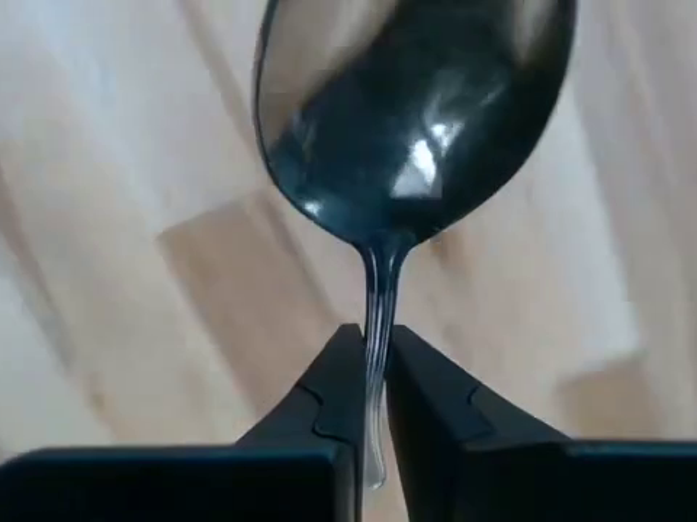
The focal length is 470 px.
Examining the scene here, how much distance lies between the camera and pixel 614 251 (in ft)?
0.487

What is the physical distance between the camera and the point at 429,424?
68 millimetres

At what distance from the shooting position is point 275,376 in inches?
6.06

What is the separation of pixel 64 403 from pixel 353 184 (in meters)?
0.123

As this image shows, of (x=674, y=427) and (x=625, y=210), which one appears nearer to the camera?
(x=625, y=210)

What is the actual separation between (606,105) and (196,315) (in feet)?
0.442

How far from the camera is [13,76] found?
0.123m

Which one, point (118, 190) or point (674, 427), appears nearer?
point (118, 190)

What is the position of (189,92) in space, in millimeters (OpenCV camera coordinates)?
(-43, -46, 127)

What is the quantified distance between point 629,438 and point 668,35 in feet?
0.430

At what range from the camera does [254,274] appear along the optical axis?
14.3 centimetres

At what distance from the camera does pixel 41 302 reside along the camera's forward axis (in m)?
0.141

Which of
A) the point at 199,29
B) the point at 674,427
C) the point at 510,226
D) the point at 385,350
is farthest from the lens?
the point at 674,427

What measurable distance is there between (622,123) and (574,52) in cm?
2.6

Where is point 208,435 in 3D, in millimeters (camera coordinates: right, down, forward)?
(-48, 60, 159)

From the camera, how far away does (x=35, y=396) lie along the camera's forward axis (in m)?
0.151

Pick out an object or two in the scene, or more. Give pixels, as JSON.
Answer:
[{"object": "metal spoon", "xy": [420, 108]}]

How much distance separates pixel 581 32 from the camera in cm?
12.9
